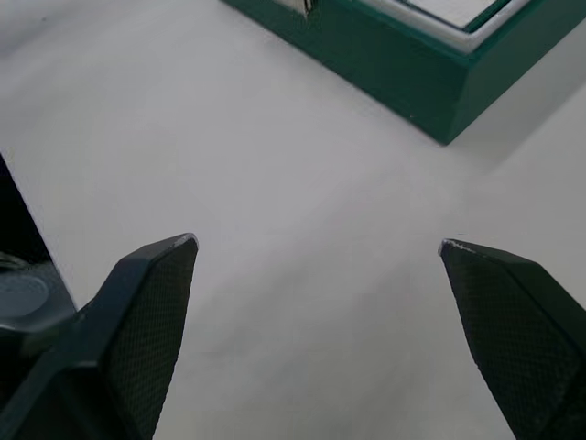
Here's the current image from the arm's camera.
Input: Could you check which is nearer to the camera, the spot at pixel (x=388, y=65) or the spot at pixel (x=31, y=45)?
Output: The spot at pixel (x=388, y=65)
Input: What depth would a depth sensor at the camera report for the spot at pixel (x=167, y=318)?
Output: 7.7 centimetres
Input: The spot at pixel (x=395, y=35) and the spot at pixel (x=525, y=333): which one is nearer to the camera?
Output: The spot at pixel (x=525, y=333)
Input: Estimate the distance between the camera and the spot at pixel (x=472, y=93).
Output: 15.8 centimetres
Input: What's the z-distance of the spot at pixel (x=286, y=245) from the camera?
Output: 17.6 centimetres
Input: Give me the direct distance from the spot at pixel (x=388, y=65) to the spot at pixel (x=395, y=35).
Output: 1.9 centimetres
